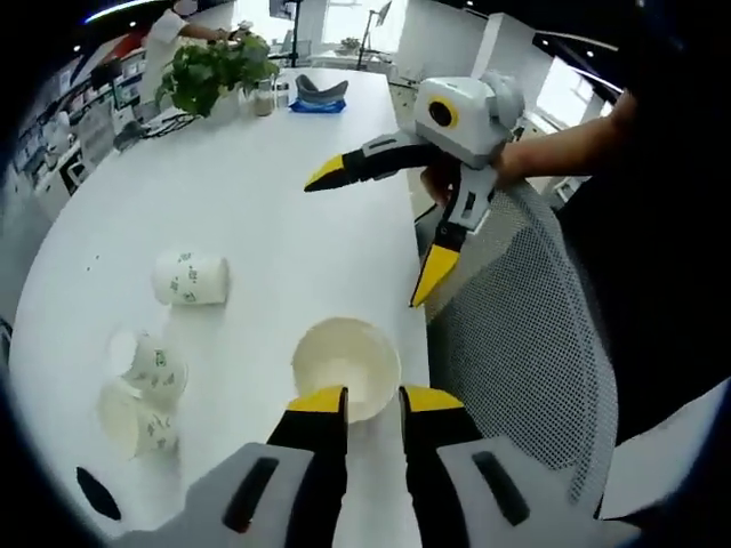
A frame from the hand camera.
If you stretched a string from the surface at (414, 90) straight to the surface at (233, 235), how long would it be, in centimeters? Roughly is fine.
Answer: 474 cm.
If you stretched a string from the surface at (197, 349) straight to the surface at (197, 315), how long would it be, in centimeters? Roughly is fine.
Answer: 4 cm.
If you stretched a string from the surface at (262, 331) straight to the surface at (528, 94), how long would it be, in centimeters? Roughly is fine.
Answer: 552 cm.
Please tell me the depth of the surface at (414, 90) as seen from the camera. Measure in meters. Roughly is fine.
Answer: 3.52 m.
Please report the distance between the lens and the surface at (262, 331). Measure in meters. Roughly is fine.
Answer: 0.25 m.
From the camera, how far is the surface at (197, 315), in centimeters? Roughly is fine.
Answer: 24 cm.
